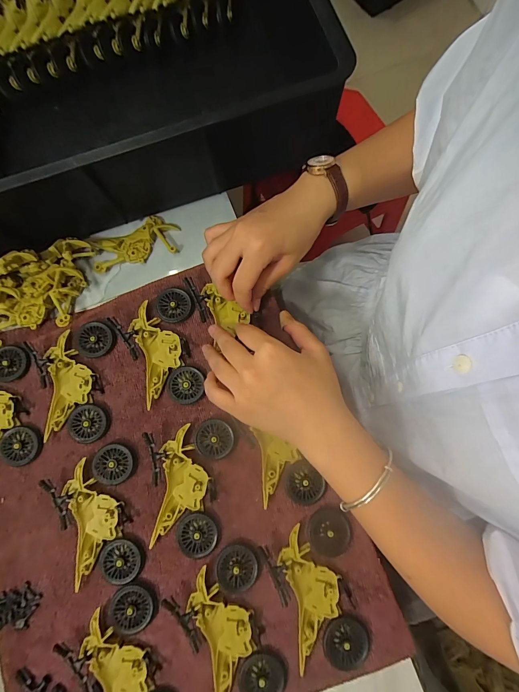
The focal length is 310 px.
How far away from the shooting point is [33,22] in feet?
1.16

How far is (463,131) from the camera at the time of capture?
0.19 metres

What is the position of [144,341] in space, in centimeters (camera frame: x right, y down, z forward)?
(-11.6, -0.4, 31.7)

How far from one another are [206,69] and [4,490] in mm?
544

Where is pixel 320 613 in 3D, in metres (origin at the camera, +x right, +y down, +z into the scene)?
(0.051, 0.224, 0.263)

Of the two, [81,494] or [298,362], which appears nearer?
[298,362]

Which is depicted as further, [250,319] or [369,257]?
[369,257]

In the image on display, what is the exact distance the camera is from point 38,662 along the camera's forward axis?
27.0 centimetres

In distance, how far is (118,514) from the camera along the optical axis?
0.28m

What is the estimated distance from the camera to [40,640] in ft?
0.90

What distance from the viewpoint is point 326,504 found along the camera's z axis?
0.932 feet

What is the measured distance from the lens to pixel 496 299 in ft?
0.56

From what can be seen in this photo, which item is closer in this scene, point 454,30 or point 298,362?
point 298,362

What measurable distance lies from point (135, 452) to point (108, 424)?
0.127ft

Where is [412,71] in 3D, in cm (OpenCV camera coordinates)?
(68.0, -121.8, 139.5)

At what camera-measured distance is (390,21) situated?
4.441 ft

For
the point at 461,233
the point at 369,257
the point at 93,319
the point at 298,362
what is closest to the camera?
the point at 461,233

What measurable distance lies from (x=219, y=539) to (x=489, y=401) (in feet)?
0.80

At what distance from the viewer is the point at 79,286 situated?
34.0 cm

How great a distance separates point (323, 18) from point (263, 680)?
0.56 metres

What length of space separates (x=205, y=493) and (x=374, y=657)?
19.2 centimetres

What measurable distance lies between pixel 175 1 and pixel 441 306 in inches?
17.64

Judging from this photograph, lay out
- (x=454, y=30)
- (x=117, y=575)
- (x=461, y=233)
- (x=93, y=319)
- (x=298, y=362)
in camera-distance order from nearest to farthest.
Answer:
1. (x=461, y=233)
2. (x=298, y=362)
3. (x=117, y=575)
4. (x=93, y=319)
5. (x=454, y=30)
